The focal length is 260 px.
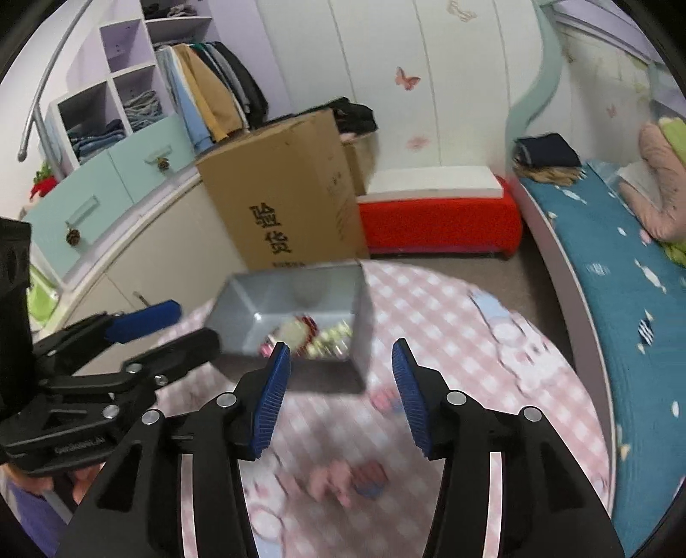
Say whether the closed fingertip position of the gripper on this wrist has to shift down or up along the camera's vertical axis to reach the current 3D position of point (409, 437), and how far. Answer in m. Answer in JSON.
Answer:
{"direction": "down", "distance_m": 0.079}

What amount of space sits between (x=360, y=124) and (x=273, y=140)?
56.3 cm

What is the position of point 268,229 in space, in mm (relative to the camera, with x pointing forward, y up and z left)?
(947, 209, 260)

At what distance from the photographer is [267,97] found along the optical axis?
3.684 ft

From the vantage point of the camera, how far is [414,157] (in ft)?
4.226

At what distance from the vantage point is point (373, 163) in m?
1.368

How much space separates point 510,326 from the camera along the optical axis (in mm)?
212

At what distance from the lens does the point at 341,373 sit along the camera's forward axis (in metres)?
0.181

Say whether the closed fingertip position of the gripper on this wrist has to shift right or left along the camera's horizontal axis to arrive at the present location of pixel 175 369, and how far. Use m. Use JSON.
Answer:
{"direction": "left", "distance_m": 0.073}

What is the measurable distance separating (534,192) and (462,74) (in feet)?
2.185

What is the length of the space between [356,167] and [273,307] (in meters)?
0.982

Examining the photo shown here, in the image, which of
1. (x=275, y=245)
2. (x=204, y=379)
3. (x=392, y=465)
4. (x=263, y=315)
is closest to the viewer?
(x=392, y=465)

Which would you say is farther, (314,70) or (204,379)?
(314,70)

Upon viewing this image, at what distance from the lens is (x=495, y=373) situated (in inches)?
7.36

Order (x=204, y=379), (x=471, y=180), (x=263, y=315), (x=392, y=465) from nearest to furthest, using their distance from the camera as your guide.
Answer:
1. (x=392, y=465)
2. (x=204, y=379)
3. (x=263, y=315)
4. (x=471, y=180)

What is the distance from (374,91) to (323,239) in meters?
0.867

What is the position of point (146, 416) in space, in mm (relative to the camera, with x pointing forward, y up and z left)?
(60, -42, 61)

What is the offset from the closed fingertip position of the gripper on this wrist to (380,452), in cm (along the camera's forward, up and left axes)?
(4.2, -8.9, -3.1)

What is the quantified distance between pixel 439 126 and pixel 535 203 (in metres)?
0.635

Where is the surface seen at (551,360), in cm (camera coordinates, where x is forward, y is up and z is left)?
(17.2, -6.7, -19.0)

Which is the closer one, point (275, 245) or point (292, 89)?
point (275, 245)

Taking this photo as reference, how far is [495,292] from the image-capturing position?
1.075 metres

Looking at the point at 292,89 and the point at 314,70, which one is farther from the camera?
the point at 292,89

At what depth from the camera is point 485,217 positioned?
3.423 ft

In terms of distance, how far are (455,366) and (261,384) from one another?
0.176 metres

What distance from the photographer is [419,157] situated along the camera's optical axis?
50.35 inches

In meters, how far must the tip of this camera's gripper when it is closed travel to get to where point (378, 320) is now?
0.139
